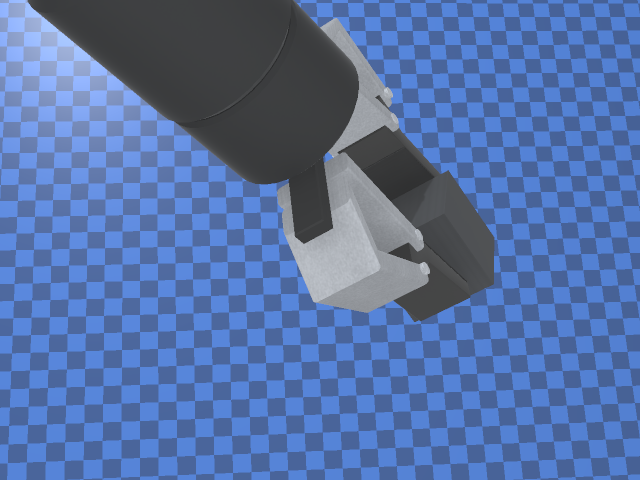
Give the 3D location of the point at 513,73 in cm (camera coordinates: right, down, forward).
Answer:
(12.3, -10.5, 69.7)

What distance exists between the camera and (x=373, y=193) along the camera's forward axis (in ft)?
1.218

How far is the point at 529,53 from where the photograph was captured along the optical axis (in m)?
0.703

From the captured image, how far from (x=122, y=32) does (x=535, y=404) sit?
39.7 cm

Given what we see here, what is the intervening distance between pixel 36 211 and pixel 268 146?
326 millimetres

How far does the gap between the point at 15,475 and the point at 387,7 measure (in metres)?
0.362

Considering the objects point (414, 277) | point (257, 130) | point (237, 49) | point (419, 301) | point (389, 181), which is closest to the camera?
point (237, 49)

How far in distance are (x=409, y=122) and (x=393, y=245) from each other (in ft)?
0.994

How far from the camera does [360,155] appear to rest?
0.435 metres

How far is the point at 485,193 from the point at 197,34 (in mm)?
379

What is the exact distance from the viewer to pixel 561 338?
2.113 feet

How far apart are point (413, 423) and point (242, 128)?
318 millimetres

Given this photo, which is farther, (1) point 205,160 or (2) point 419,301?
(1) point 205,160

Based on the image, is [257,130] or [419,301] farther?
[419,301]

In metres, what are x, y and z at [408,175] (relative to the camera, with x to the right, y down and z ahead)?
(0.036, -0.026, 0.445)

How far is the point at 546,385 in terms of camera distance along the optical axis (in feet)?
2.081

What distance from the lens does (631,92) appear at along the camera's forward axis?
700 mm

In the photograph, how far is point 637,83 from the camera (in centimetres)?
70.3

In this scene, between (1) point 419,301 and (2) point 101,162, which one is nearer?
(1) point 419,301

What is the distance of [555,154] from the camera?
2.237 ft

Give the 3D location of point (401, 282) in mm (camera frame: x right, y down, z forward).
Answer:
(27, 14, 369)

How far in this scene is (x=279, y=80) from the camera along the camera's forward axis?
33.8 cm

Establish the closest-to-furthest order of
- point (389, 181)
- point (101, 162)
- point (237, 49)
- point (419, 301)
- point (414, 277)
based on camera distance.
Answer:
point (237, 49), point (414, 277), point (419, 301), point (389, 181), point (101, 162)
